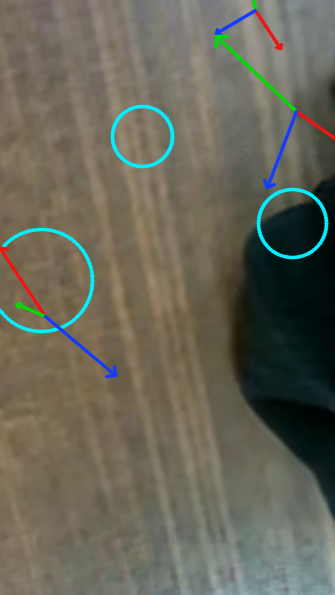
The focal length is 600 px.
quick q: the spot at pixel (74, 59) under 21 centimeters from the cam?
Yes
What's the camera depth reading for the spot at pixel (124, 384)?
9.9 centimeters
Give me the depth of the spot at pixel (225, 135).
10.0 centimeters
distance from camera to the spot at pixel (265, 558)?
9.8 centimeters
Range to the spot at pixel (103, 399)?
9.9 centimeters
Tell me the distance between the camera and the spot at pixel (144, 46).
10.0 centimeters
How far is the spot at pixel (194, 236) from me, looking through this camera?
9.9 centimeters
